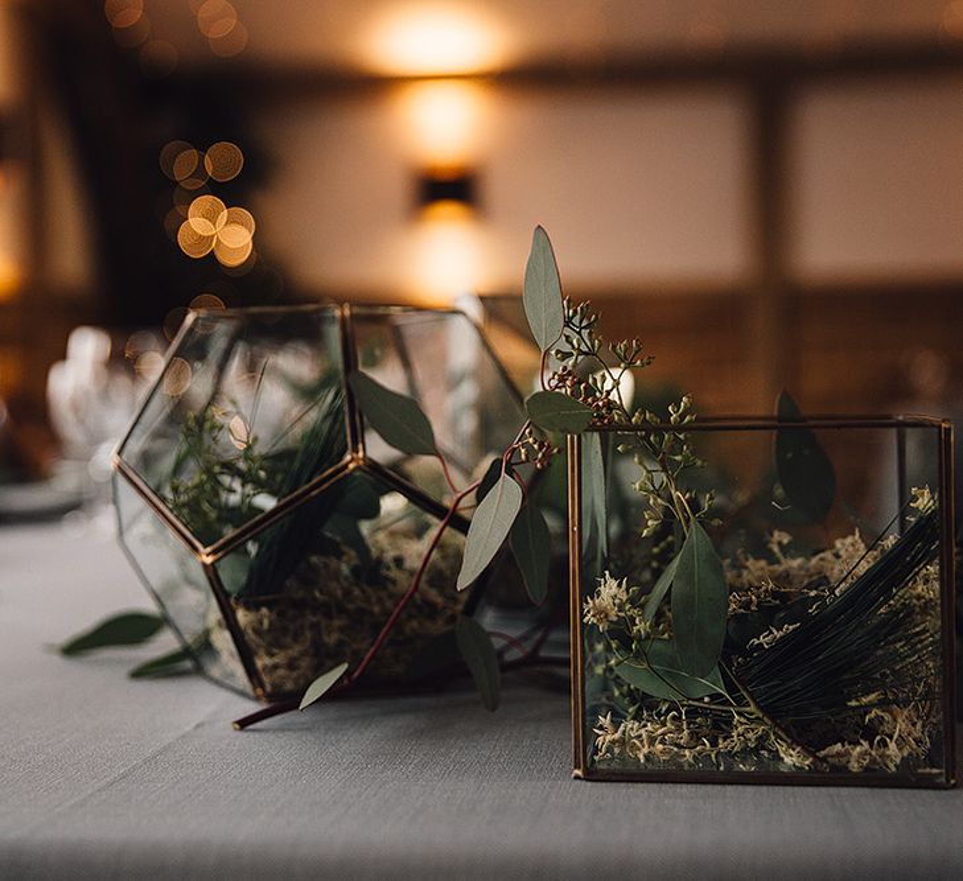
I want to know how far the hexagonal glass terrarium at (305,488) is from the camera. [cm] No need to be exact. 66
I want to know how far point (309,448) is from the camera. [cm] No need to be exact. 68
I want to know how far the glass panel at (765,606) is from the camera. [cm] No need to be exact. 59
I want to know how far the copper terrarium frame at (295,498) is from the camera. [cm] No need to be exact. 66
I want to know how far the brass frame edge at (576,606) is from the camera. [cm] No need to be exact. 60
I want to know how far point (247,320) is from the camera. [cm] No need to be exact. 72
